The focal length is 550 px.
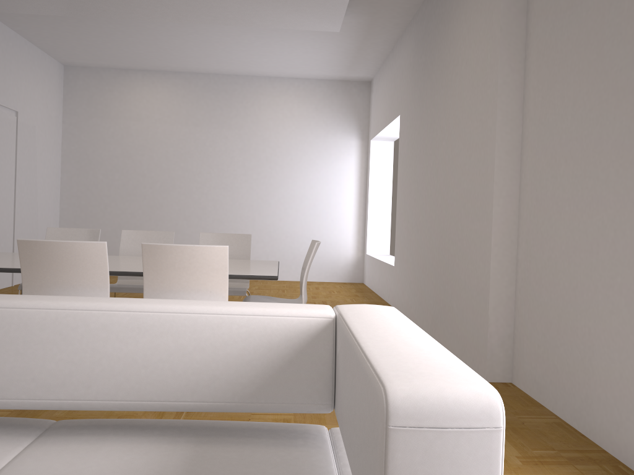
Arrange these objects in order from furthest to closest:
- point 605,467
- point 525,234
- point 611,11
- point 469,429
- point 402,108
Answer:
1. point 402,108
2. point 525,234
3. point 611,11
4. point 605,467
5. point 469,429

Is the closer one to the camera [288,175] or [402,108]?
[402,108]

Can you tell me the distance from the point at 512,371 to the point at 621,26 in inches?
90.0

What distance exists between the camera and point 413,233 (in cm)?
607

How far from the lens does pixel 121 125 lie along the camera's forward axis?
9262mm

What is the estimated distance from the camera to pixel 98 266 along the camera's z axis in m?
3.02

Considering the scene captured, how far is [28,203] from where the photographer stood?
8.09m

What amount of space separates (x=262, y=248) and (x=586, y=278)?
6931 millimetres

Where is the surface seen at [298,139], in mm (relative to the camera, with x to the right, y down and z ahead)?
(-325, -1492, 9455)

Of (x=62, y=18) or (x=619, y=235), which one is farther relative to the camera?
(x=62, y=18)

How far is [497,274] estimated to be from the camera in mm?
3806

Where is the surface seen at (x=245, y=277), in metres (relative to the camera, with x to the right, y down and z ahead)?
(-0.45, 0.32, 3.46)

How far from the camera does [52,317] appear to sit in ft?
4.51

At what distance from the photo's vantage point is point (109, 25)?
7122mm

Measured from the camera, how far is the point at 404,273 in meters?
6.42

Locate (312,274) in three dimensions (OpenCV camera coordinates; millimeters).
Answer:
(-70, 837, 9510)

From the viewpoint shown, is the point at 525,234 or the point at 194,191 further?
the point at 194,191

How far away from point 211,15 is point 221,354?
555 cm

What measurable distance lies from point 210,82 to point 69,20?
8.98 ft

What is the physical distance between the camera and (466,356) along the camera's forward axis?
4.22 meters

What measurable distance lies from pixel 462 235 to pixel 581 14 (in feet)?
6.15

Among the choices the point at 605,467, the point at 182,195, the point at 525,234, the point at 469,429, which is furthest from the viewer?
the point at 182,195

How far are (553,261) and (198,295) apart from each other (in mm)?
2102
